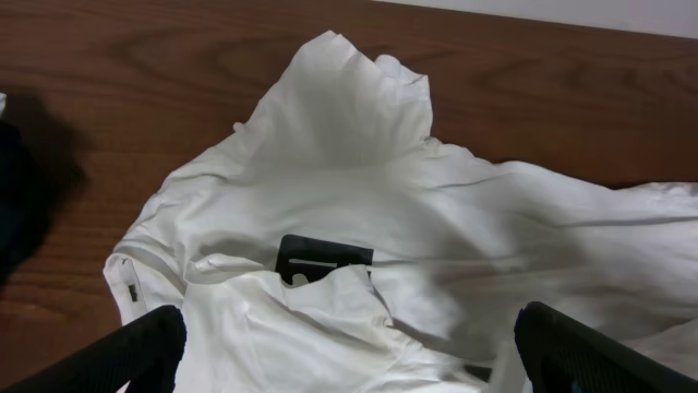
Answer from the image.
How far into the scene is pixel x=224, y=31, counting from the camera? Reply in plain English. Pixel x=224, y=31 sits about 14.9 inches away.
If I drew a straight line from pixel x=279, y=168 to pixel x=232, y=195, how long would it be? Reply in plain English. 2.0 inches
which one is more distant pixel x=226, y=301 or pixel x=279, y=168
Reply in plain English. It would be pixel x=279, y=168.
